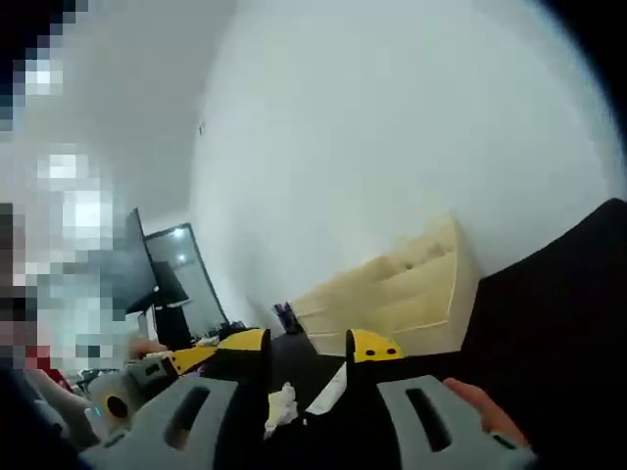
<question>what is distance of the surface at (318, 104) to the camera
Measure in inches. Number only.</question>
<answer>20.0</answer>
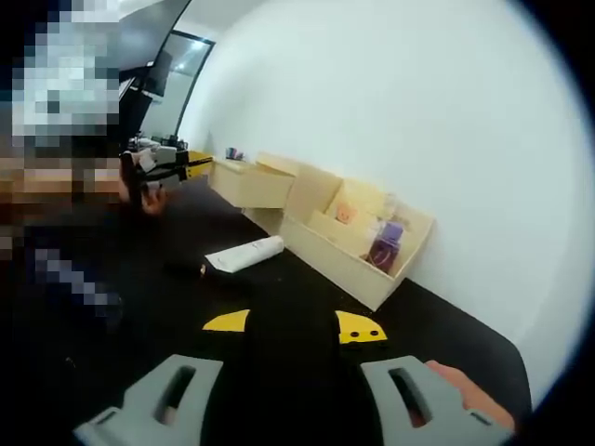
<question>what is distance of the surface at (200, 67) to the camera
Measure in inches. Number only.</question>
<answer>69.5</answer>
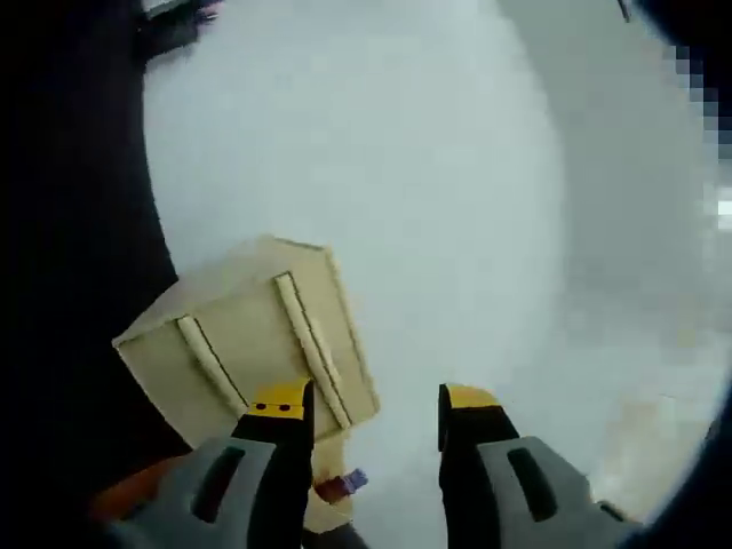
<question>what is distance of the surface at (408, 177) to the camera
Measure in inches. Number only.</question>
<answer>16.3</answer>
